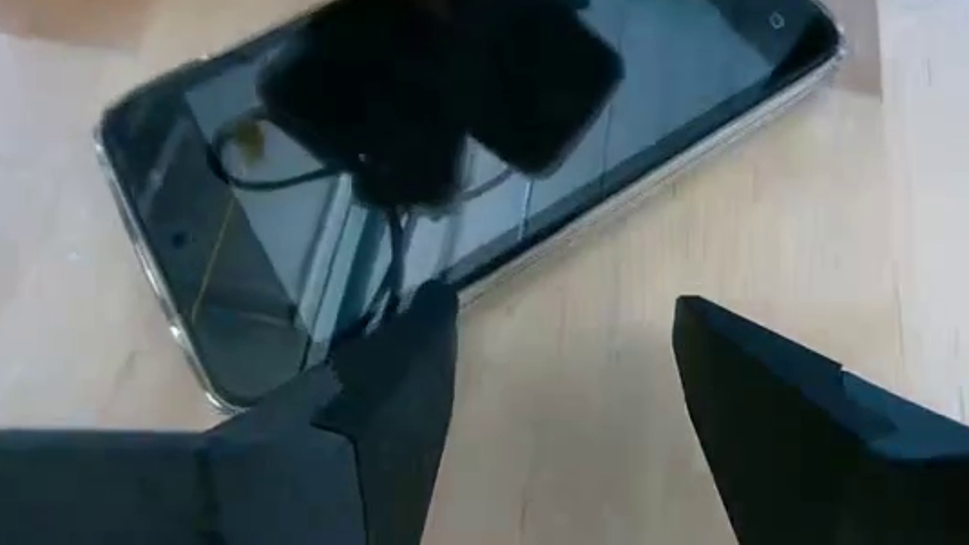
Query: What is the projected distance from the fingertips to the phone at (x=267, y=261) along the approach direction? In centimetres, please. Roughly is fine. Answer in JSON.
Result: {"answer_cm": 1}
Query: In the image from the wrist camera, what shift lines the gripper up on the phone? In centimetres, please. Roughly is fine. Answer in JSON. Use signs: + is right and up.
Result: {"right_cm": -6, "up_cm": 1}
